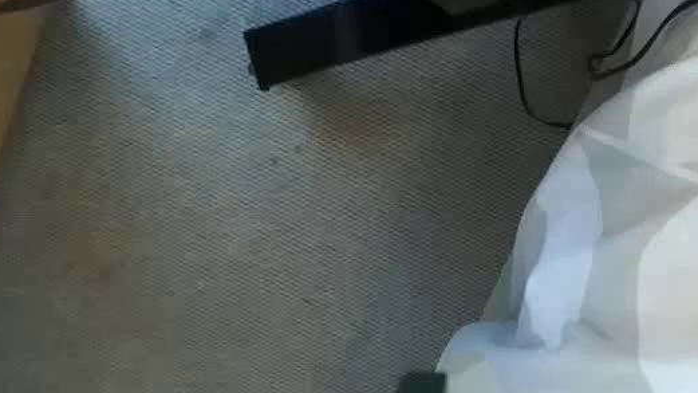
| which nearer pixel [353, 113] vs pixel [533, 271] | pixel [533, 271] |
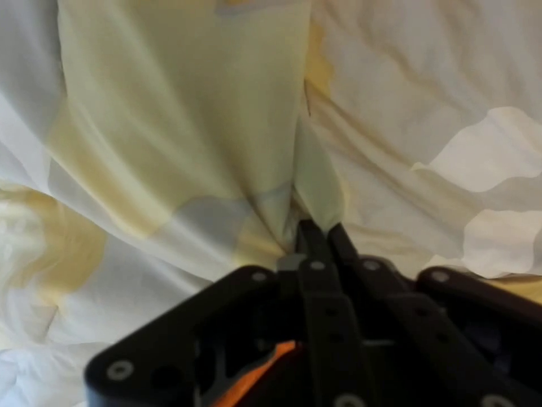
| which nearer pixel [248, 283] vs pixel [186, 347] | pixel [186, 347] |
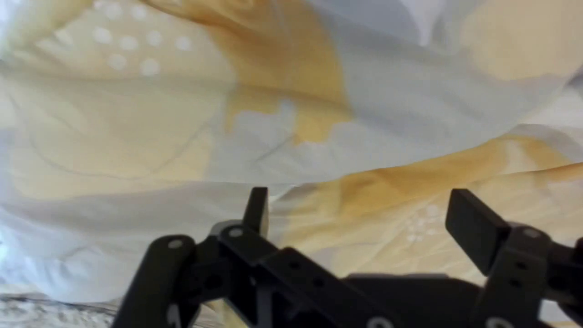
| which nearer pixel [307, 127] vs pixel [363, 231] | pixel [307, 127] |
